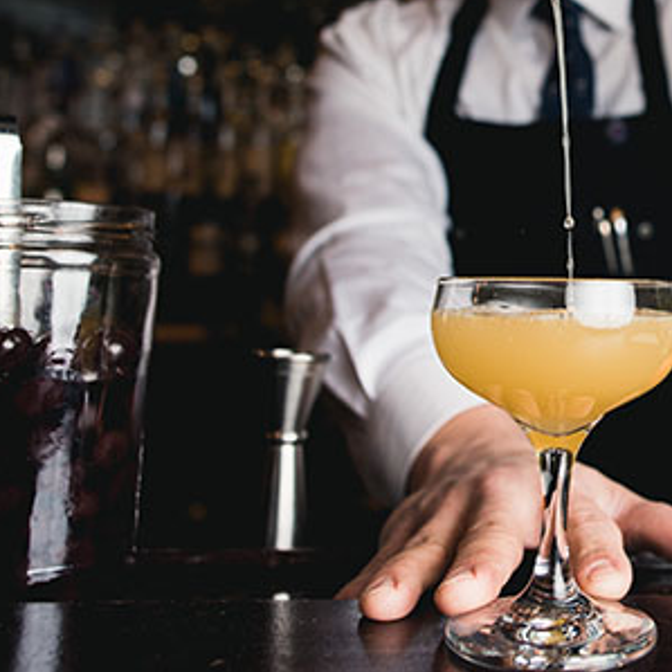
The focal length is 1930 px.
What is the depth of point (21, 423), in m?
0.702
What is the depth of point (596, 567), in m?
0.685
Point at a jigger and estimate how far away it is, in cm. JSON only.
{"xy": [288, 441], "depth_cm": 84.5}
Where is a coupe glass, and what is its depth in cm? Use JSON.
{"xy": [558, 407], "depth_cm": 68.7}
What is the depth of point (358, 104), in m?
1.202
